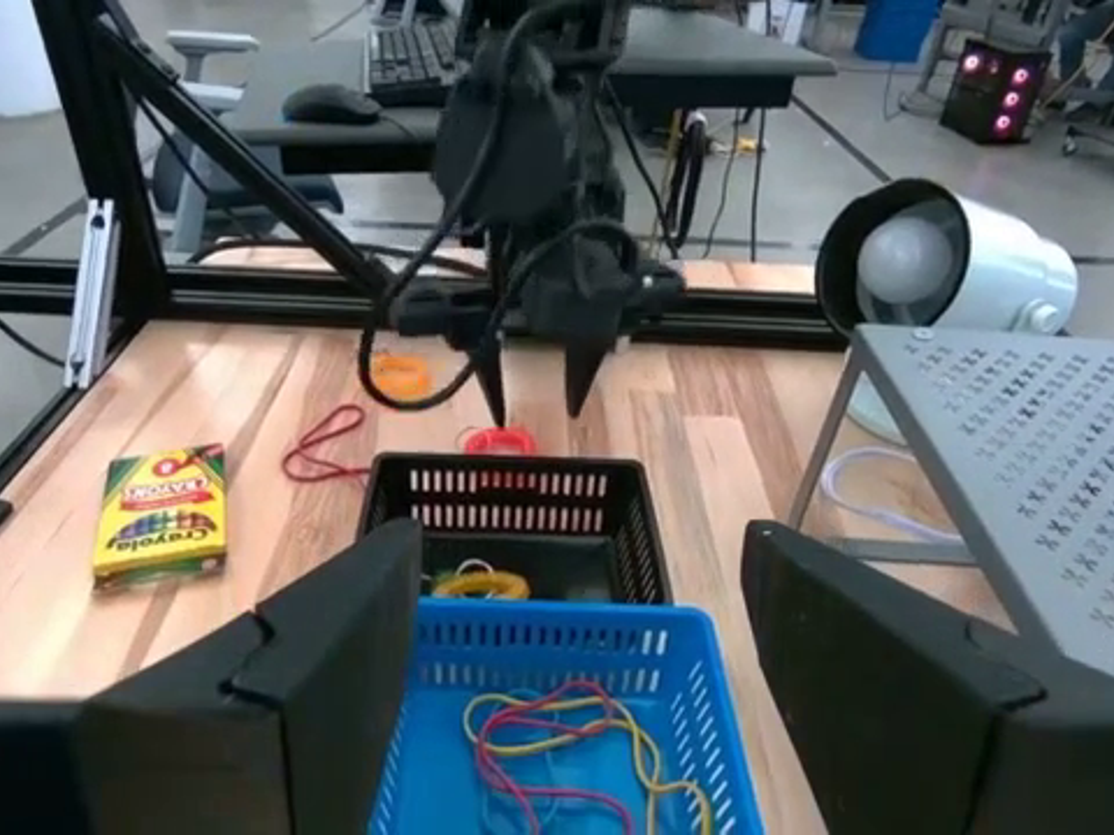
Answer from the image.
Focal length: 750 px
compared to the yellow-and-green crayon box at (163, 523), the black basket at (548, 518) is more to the right in this shot.
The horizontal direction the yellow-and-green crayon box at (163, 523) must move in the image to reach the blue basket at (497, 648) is right.
